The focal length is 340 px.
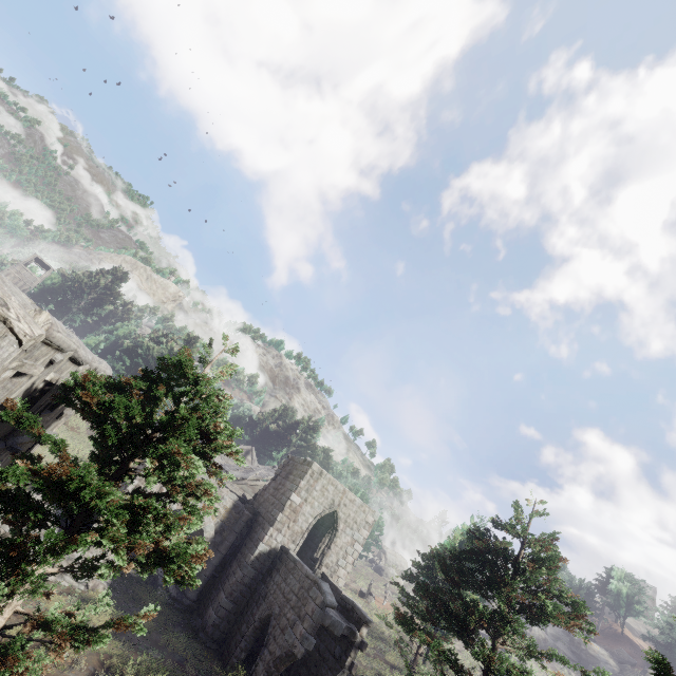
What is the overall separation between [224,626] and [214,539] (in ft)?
13.7

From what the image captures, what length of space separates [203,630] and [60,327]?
17626 mm

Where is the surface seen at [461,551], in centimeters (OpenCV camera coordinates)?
(486, 844, 1334)

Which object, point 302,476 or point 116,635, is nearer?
point 116,635

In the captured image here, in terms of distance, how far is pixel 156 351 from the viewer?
4341 centimetres

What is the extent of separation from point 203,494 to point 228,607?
1322cm

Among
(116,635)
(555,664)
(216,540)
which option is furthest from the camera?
(555,664)

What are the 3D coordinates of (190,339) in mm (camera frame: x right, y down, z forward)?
(-20121, 216, 46156)

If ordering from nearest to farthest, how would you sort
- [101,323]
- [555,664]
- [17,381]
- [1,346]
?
[1,346] → [17,381] → [555,664] → [101,323]

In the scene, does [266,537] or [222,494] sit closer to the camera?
[266,537]

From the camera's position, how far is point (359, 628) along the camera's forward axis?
15.5 meters

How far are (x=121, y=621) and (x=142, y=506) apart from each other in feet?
7.54

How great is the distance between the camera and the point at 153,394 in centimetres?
862

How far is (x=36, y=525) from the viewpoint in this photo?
6891 millimetres

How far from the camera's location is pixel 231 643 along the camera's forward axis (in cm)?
1619

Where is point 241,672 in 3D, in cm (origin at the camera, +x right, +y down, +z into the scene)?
(-437, 1511, 1527)

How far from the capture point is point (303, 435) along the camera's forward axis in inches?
2234

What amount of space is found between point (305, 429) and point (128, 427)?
51224 mm

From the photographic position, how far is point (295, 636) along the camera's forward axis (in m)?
13.6

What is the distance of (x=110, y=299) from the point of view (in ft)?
179

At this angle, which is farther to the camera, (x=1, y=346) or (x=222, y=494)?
(x=222, y=494)

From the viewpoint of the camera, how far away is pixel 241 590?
17656 millimetres

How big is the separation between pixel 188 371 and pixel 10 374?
332 cm
